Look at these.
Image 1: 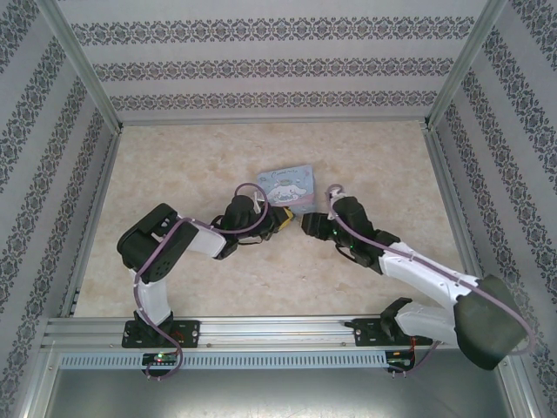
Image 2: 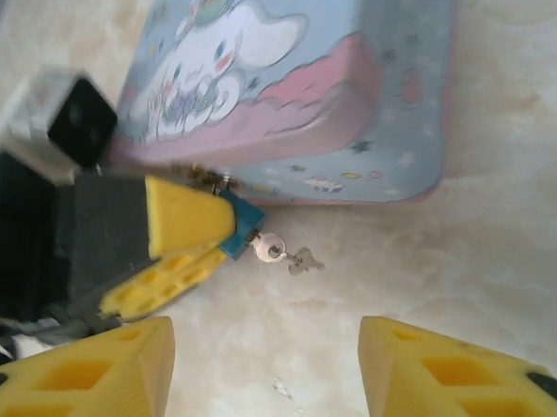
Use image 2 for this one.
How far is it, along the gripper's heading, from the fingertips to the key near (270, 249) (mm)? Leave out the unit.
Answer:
64
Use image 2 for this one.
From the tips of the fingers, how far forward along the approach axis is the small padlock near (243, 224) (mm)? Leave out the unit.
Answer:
70
